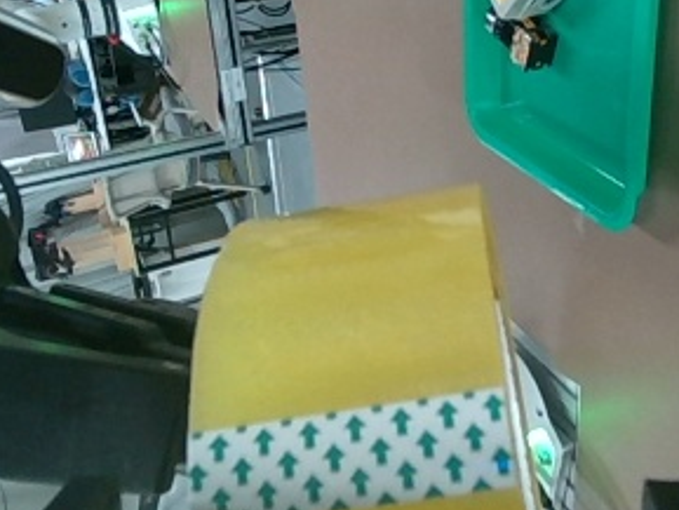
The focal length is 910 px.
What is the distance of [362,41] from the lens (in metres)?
1.20

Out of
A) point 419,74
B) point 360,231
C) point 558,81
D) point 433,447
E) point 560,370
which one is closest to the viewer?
point 433,447

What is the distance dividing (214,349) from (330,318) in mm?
20

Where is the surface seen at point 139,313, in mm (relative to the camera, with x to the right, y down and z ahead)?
(-52, 15, 250)

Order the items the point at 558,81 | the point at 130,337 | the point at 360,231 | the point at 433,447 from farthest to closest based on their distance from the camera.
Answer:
the point at 558,81 → the point at 130,337 → the point at 360,231 → the point at 433,447

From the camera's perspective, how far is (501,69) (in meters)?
0.84

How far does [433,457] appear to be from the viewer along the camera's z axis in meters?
0.14

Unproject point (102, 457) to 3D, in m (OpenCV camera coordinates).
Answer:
(-0.051, 0.044, 0.212)

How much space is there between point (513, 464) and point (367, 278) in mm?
41

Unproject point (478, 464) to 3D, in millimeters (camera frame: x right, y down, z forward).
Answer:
(21, 31, 138)

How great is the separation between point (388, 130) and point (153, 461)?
101.4 cm

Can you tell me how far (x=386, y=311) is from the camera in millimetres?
153

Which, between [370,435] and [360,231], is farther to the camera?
[360,231]

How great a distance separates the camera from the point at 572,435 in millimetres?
934

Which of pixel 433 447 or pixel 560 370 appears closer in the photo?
pixel 433 447

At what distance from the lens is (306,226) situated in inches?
7.06

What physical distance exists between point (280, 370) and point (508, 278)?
0.85 m

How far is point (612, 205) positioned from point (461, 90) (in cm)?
30.2

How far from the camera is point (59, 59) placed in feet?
1.05

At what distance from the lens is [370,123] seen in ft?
4.13

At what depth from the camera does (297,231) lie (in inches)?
7.00

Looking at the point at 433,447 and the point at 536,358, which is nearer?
the point at 433,447

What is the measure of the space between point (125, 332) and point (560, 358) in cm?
74.1
